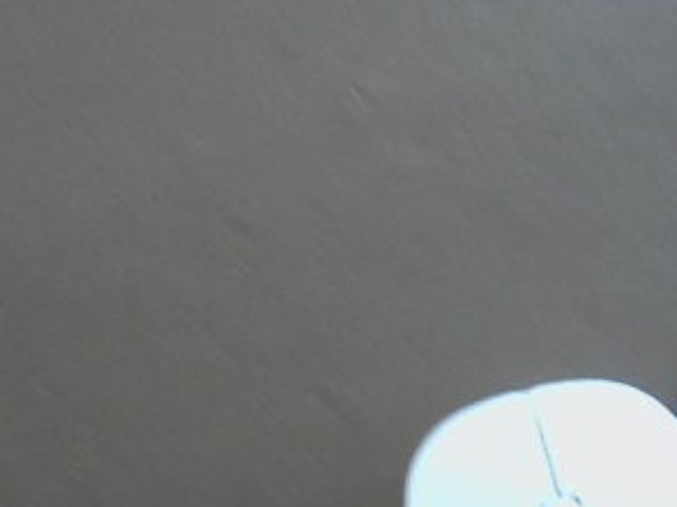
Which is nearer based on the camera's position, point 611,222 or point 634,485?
point 634,485

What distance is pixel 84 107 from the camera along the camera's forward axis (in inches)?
8.48

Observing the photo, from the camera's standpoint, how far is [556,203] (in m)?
0.208

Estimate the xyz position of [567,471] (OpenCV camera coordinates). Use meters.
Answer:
(0.040, 0.038, 0.182)

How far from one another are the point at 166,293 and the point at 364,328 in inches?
1.52

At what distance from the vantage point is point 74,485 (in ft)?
0.676

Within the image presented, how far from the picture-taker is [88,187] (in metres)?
0.213

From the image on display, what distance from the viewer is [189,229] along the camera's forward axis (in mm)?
211

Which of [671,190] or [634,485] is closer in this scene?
[634,485]

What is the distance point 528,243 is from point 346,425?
5.0cm

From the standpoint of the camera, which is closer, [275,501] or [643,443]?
[643,443]

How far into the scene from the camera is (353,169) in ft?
0.692

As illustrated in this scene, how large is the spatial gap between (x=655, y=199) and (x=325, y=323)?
0.069 m

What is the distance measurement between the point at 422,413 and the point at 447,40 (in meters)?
0.073

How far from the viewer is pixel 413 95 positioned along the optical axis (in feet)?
0.696

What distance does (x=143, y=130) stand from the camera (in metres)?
0.214

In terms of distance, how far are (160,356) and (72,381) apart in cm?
1.7

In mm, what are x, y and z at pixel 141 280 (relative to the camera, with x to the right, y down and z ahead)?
(-38, 5, 210)

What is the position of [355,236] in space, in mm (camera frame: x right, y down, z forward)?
(3, -3, 209)

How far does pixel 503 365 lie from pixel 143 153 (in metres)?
0.081

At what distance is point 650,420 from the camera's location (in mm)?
185
